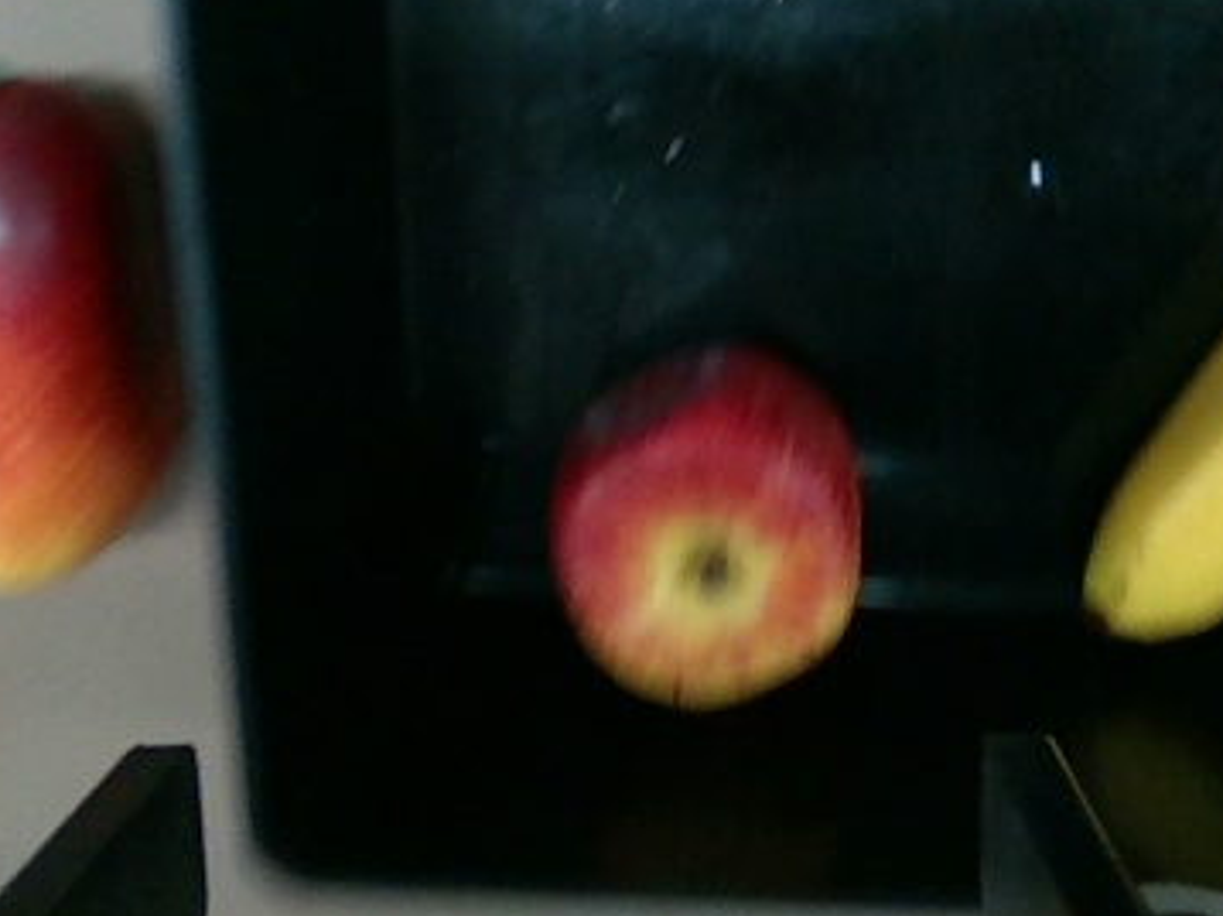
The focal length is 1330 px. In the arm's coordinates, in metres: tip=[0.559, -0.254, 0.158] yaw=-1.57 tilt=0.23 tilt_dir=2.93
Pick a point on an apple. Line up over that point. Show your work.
Apple: at (708, 493)
Spot straight below the gripper: (664, 375)
Gap right in the image ≈ 0.010 m
Gap up in the image ≈ -0.015 m
Image right, in the arm's axes = (cos(yaw), sin(yaw)) = (cos(-1.57), sin(-1.57)) = (0.001, -1.000)
Image up, in the arm's axes = (-sin(yaw), cos(yaw)) = (1.000, 0.001)
Move = gap right × image right + gap up × image up = 0.010 × (0.001, -1.000) + (-0.015) × (1.000, 0.001) = (-0.015, -0.010) m
Target = tip + move = (0.559, -0.254) + (-0.015, -0.010) = (0.544, -0.264) m
Distance to move = √((-0.015)² + (-0.010)²) = 0.018 m
Lined up already (within 0.02 m)? 0.018 < 0.02, so yes
